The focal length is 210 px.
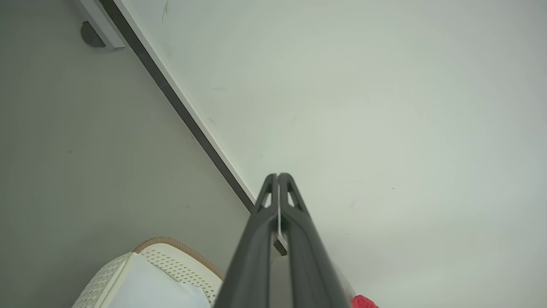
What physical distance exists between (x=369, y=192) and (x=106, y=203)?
837 mm

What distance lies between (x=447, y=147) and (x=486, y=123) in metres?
0.13

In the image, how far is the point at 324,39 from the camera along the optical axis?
0.58 meters

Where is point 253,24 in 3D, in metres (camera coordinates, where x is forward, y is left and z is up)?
(0.590, 0.063, 0.400)

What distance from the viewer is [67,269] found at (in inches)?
13.90

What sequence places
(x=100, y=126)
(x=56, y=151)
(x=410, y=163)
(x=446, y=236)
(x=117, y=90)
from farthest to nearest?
(x=446, y=236) > (x=410, y=163) > (x=117, y=90) > (x=100, y=126) > (x=56, y=151)

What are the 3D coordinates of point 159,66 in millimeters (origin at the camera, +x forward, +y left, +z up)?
(672, 381, 323)

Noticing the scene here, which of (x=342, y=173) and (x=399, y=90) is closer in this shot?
(x=399, y=90)

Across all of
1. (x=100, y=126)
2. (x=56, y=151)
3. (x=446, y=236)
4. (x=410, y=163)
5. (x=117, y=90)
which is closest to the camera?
(x=56, y=151)

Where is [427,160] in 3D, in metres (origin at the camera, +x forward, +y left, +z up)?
(0.720, -0.537, 0.011)

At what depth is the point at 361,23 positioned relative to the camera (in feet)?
1.81

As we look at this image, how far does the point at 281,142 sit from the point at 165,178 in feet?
1.32

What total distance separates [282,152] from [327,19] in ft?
1.42

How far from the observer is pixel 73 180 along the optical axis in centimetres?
41.0

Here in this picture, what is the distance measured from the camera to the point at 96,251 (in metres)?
0.40

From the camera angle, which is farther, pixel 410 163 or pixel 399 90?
pixel 410 163

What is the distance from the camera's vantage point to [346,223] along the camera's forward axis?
91.8 centimetres

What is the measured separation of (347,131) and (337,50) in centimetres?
25.4

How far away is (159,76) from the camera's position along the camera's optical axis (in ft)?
2.27

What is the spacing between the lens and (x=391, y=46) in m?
0.57

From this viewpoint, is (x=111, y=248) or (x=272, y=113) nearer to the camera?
(x=111, y=248)

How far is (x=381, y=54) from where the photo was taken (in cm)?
58.3

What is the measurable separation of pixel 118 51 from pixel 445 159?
1.12 metres
